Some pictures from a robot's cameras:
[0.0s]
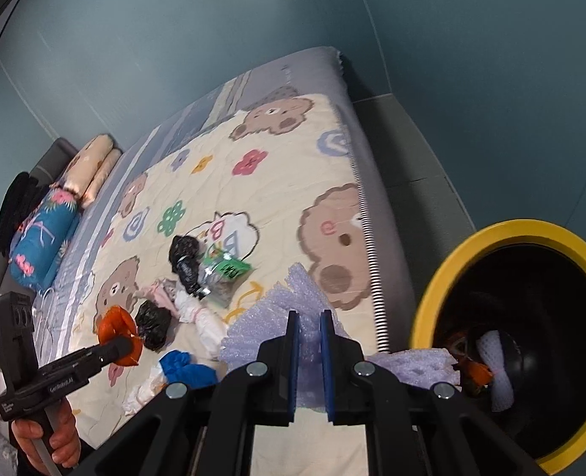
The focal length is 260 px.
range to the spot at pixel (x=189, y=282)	38.8 centimetres
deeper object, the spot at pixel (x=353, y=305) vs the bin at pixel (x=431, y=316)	the spot at pixel (x=353, y=305)
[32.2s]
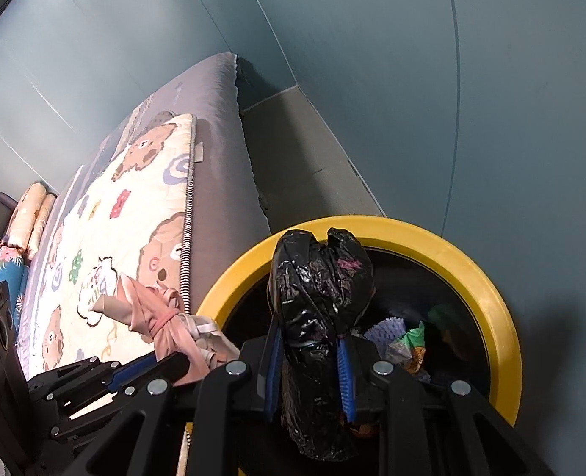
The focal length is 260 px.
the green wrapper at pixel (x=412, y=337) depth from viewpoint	27.4 centimetres
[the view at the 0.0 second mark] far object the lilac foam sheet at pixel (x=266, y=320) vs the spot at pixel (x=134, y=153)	the spot at pixel (x=134, y=153)
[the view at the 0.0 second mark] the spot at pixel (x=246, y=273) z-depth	36.9 centimetres
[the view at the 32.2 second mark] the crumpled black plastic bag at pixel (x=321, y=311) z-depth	9.5 centimetres
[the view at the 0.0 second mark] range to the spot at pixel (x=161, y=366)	30.1 centimetres
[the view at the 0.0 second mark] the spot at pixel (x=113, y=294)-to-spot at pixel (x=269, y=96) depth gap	20.5 centimetres
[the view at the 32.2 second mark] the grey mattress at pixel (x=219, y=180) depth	49.4 centimetres
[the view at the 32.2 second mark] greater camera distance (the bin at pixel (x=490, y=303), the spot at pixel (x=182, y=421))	the bin at pixel (x=490, y=303)
